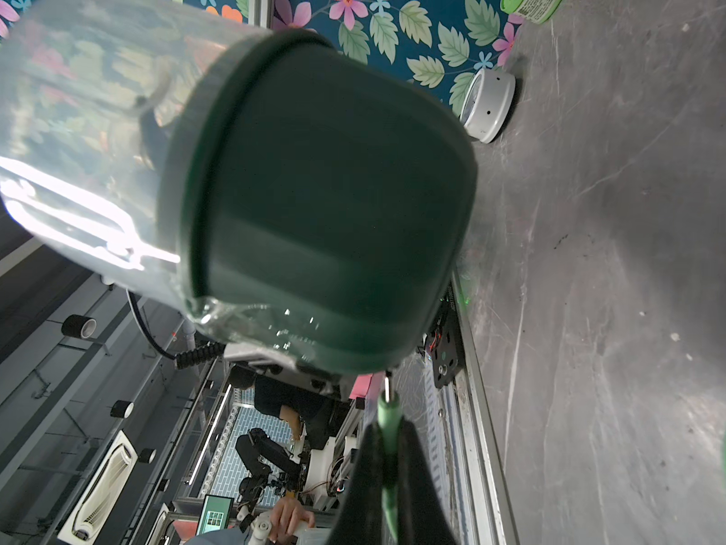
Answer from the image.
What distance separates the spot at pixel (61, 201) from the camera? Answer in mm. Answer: 82
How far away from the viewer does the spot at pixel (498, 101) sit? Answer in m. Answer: 0.384
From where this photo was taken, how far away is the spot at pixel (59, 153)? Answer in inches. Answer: 3.1
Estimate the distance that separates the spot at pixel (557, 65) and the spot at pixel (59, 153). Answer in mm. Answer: 407
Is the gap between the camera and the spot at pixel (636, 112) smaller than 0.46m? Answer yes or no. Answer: yes
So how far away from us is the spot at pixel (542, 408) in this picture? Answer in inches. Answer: 9.2
